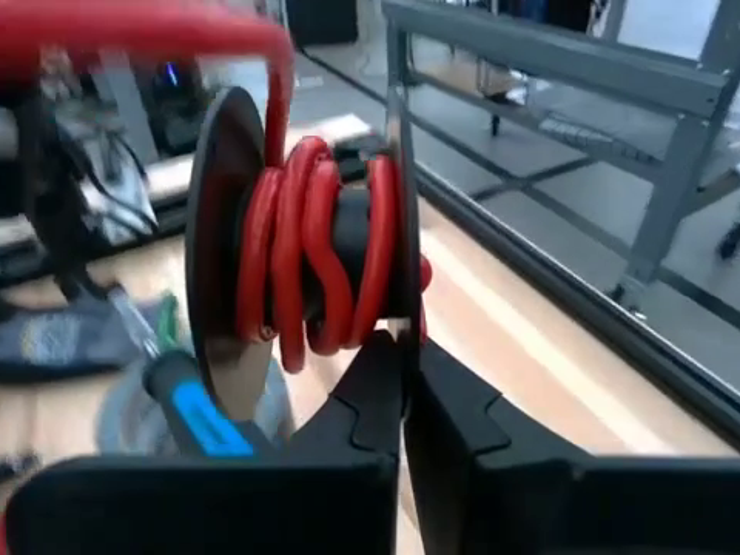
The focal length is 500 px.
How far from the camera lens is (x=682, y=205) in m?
1.202

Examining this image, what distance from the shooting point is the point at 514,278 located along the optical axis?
0.451 m

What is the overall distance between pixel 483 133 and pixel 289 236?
2539 mm

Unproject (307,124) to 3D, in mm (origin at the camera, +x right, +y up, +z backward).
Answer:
(-343, 838, -2701)

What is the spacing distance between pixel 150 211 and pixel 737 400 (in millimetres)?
538

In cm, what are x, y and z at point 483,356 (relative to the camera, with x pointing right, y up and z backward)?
(8.6, -6.0, -38.3)

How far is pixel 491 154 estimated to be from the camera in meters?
2.280

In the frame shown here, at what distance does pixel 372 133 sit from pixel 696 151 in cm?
84.4

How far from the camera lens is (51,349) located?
1.281 ft

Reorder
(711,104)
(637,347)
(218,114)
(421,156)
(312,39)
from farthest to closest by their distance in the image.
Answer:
(312,39) > (421,156) > (711,104) > (637,347) > (218,114)

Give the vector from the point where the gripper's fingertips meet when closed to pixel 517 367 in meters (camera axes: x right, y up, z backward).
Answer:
(0.102, -0.049, -0.264)

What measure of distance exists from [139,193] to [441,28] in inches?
53.64

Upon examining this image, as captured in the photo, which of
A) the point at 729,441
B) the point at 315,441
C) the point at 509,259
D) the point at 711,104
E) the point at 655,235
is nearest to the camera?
the point at 315,441

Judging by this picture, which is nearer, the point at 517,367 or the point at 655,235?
the point at 517,367

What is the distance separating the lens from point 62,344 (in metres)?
0.395

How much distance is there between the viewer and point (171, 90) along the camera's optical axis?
2327mm

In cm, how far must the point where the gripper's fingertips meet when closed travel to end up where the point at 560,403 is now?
27.7

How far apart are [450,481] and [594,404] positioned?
12.37 inches

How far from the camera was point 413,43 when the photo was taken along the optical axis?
193.1 centimetres

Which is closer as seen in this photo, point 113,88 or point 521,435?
point 521,435

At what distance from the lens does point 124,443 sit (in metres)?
0.257

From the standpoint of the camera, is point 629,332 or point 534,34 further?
point 534,34

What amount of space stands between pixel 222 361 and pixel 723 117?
1287mm

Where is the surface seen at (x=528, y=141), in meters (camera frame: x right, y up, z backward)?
(0.742, 0.643, -2.370)

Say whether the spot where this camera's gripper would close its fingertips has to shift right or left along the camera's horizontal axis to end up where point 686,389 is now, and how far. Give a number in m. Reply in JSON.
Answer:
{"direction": "right", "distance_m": 0.205}

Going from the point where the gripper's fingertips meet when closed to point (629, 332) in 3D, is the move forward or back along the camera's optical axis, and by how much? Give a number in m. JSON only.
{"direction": "forward", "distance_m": 0.268}

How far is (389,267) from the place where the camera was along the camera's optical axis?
10.1 cm
